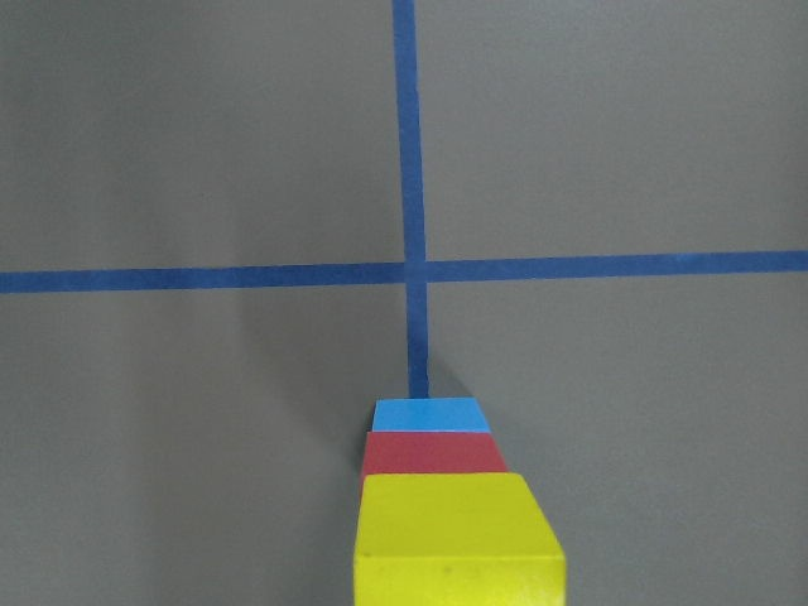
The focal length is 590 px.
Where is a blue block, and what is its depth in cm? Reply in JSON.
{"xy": [431, 413], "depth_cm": 26.0}
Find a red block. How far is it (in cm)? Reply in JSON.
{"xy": [392, 451], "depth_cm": 21.8}
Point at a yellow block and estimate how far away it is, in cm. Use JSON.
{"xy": [445, 539], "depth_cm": 14.3}
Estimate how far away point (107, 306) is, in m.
0.280
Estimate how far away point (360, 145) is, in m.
0.272
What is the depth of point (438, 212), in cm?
27.6
